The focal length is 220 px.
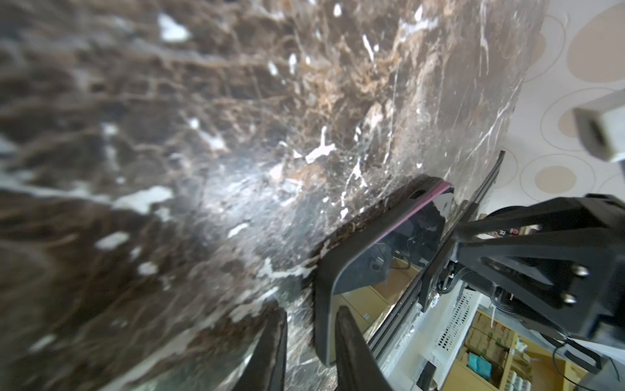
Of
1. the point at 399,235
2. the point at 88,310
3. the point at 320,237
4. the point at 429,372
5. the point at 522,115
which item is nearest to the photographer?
the point at 88,310

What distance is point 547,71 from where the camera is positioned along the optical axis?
1.319 ft

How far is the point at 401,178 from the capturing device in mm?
144

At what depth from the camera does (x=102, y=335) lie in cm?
5.2

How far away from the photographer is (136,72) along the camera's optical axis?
43 millimetres

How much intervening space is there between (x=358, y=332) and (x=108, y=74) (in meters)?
0.092

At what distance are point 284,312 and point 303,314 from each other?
2.5 centimetres

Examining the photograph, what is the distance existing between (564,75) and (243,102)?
23.83 inches

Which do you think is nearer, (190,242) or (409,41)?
(190,242)

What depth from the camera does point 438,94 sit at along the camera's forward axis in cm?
14.7

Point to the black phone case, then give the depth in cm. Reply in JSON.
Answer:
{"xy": [323, 297], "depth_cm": 10.4}

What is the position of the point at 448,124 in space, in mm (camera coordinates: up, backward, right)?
(54, -177, 113)

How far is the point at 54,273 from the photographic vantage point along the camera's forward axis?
43 mm

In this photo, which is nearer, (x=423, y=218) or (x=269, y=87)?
(x=269, y=87)

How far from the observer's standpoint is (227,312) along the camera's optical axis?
0.249 feet

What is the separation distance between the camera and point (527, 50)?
0.314 m

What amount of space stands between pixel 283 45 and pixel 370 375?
0.295ft

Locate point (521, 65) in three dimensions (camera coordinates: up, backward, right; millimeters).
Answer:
(178, -320, 310)
